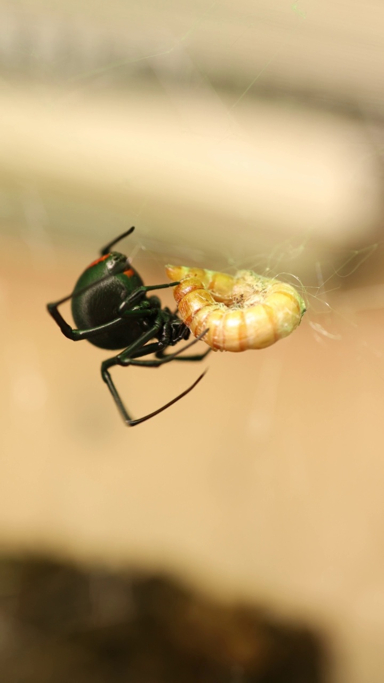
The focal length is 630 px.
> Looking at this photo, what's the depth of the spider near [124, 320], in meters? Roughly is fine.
0.06m
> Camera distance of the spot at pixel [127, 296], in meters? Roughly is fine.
0.06m
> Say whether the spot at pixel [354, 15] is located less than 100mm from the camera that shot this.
Yes
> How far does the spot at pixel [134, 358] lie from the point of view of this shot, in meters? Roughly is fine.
0.06m
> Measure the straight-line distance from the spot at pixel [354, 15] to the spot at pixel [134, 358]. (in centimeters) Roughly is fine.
5cm
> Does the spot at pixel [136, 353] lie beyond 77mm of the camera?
No
